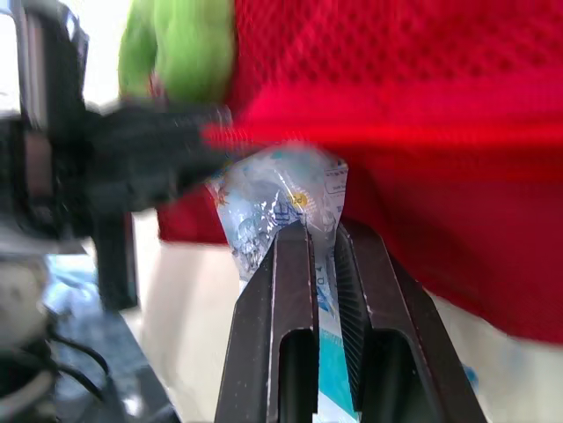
Q: Figure out whether the spot at pixel <21, 184> or the spot at pixel <372, 48> is nearer the camera.
A: The spot at pixel <372, 48>.
Q: Tell me: the spot at pixel <532, 405> or the spot at pixel <79, 97>, which is nearer the camera?
A: The spot at pixel <532, 405>.
Q: The spot at pixel <322, 61> is how far from the camera, in m?
A: Approximately 0.10 m.
Q: What's the camera's distance to the spot at pixel <504, 350>, in m?
A: Approximately 0.10 m.
Q: Would the spot at pixel <331, 232> be more than 0.2 m from the camera in this shot?
A: No.
